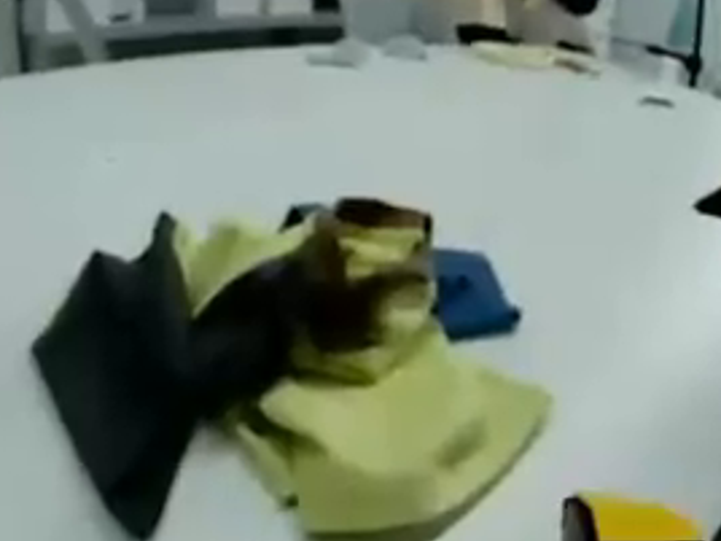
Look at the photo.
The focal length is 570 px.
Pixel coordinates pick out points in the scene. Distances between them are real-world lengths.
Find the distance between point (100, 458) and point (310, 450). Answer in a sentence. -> Measured in 3D, the distance from point (100, 458) to point (310, 450) is 88 millimetres.
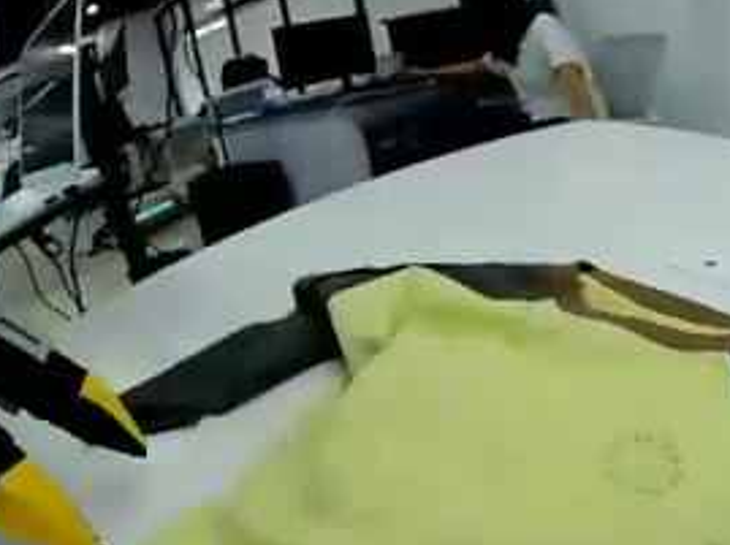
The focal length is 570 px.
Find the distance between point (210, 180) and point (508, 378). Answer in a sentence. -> Measured in 3D, the distance from point (210, 180) to point (508, 378) is 2586 millimetres.
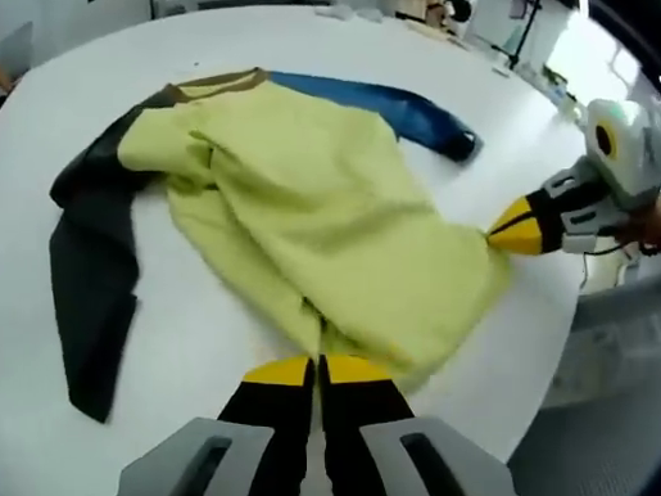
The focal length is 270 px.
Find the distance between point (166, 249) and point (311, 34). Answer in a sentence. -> Measured in 3D, the distance from point (166, 249) to point (311, 34) is 605 millimetres.
